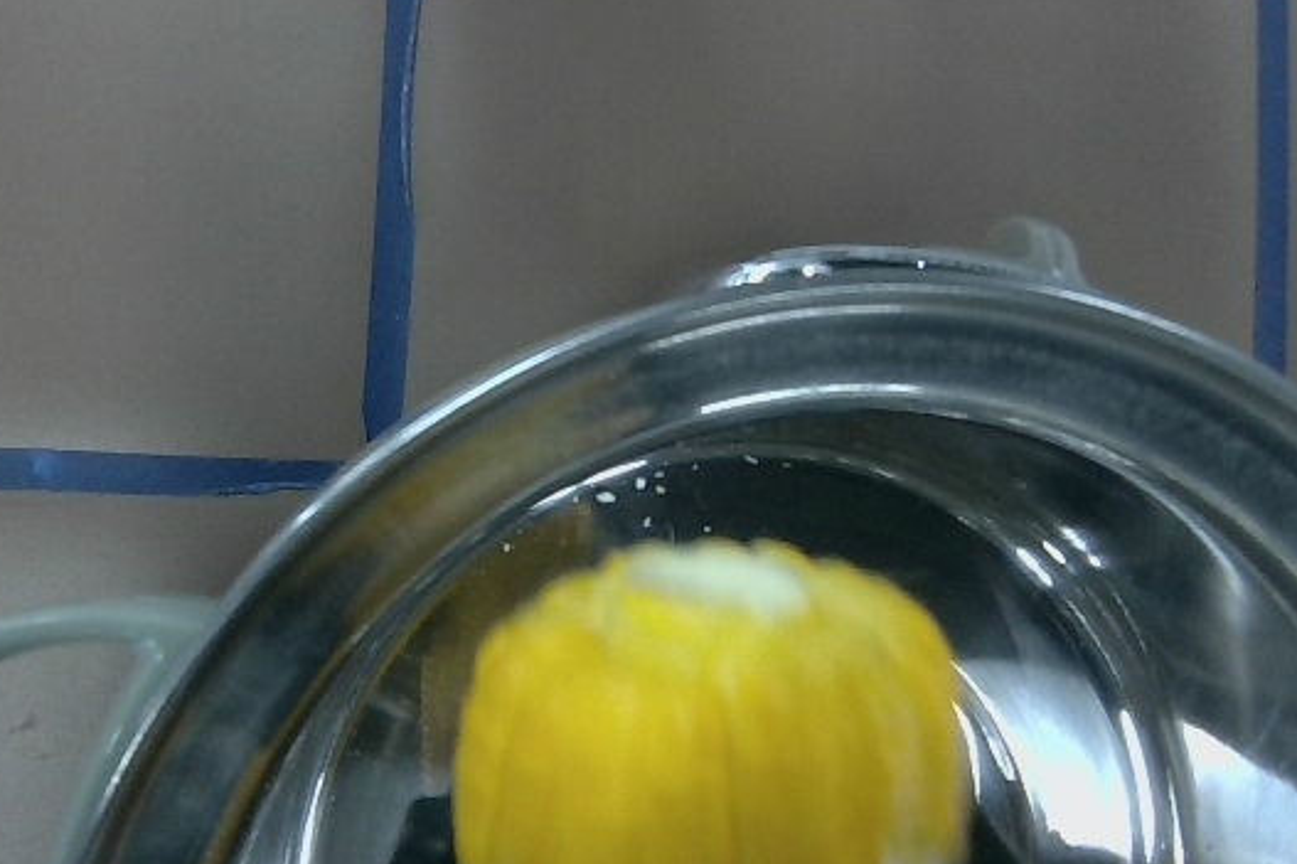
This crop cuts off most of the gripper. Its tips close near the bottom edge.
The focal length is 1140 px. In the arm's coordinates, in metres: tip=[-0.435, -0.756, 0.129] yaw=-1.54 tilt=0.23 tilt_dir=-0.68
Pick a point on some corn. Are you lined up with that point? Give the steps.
Corn: at (710, 769)
Going straight down, the gripper lands at: (688, 851)
Offset right in the picture ≈ -0.003 m
Offset up in the picture ≈ 0.017 m
Picture right, in the arm's axes = (cos(yaw), sin(yaw)) = (cos(-1.54), sin(-1.54)) = (0.031, -1.000)
Picture up, in the arm's axes = (-sin(yaw), cos(yaw)) = (1.000, 0.031)
Move = offset right · picture right + offset up · picture up = -0.003 · (0.031, -1.000) + 0.017 · (1.000, 0.031) = (0.017, 0.004) m
New position = tip + move = (-0.435, -0.756) + (0.017, 0.004) = (-0.418, -0.752) m
Distance to move = √(0.017² + 0.004²) = 0.017 m
Lined up (within 0.02 m)? 0.017 < 0.02, so yes
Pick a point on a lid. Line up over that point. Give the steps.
Lid: at (1130, 523)
Going straight down, the gripper lands at: (688, 851)
Offset right in the picture ≈ 0.087 m
Offset up in the picture ≈ 0.044 m
Picture right, in the arm's axes = (cos(yaw), sin(yaw)) = (cos(-1.54), sin(-1.54)) = (0.031, -1.000)
Picture up, in the arm's axes = (-sin(yaw), cos(yaw)) = (1.000, 0.031)
Move = offset right · picture right + offset up · picture up = 0.087 · (0.031, -1.000) + 0.044 · (1.000, 0.031) = (0.047, -0.086) m
New position = tip + move = (-0.435, -0.756) + (0.047, -0.086) = (-0.388, -0.842) m
Distance to move = √(0.047² + (-0.086)²) = 0.098 m
Already lined up (within 0.02 m)? 0.098 ≥ 0.02, so no
